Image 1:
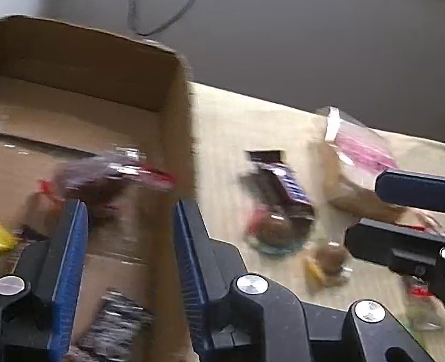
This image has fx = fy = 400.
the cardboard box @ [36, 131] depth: 10.6 inches
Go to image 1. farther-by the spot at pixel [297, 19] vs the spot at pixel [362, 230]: 21.3 inches
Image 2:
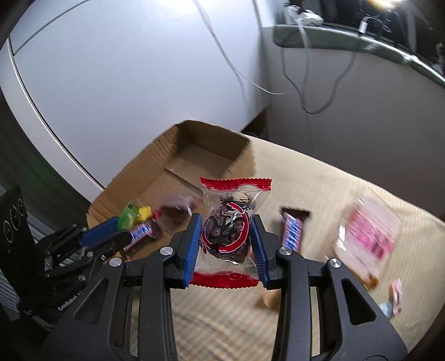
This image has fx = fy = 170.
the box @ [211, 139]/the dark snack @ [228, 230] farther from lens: The box
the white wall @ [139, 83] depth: 10.3 inches
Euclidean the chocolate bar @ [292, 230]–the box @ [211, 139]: 8.0 inches
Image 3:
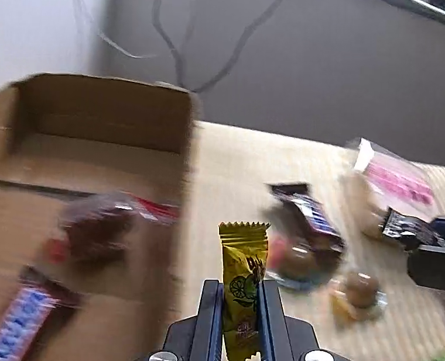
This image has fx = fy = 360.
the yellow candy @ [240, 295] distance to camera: 4.4 inches
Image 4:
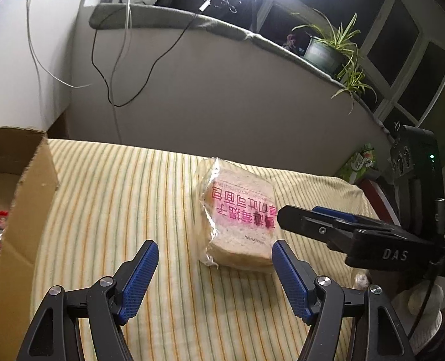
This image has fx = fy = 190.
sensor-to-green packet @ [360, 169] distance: 29.5 inches
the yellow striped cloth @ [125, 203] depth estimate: 6.7 inches
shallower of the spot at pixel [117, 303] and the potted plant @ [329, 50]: The spot at pixel [117, 303]
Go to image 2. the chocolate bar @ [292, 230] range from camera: 7.2 inches
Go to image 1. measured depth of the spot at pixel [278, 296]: 3.2 inches
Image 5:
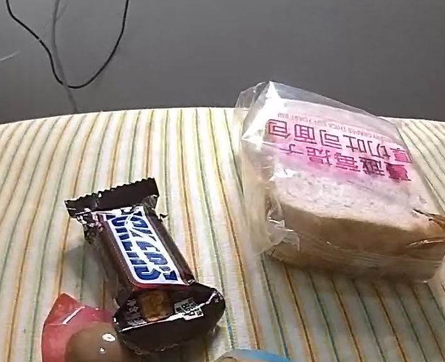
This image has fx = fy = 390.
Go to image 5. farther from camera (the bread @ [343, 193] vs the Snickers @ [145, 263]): The bread
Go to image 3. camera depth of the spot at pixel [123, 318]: 7.4 inches
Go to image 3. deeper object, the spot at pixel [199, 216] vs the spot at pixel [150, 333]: The spot at pixel [199, 216]
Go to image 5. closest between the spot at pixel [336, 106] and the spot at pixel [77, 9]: The spot at pixel [336, 106]
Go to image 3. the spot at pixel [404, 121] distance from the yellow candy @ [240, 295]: 29.5 inches
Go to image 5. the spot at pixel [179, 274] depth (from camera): 5.2 inches
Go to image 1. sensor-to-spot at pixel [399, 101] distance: 33.9 inches
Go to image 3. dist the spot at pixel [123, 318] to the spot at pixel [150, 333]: 0.7 inches
